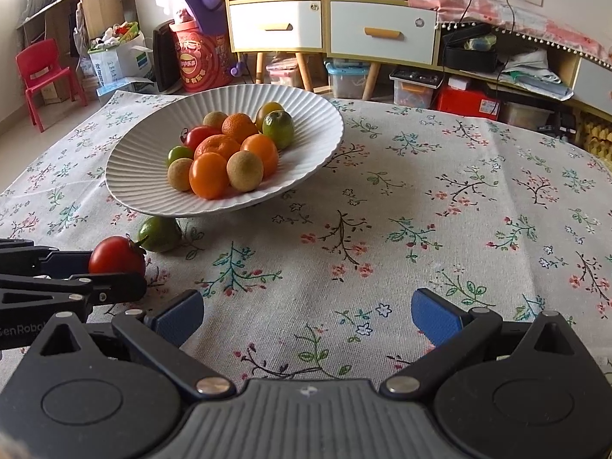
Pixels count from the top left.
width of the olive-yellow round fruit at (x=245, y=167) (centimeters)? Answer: 2.4 cm
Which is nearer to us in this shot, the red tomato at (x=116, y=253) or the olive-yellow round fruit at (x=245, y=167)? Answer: the red tomato
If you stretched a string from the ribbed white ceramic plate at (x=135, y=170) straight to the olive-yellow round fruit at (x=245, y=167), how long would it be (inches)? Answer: 4.7 in
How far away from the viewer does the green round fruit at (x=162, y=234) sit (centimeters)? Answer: 21.2 cm
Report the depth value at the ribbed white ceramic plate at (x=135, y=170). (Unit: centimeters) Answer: 25.5 cm
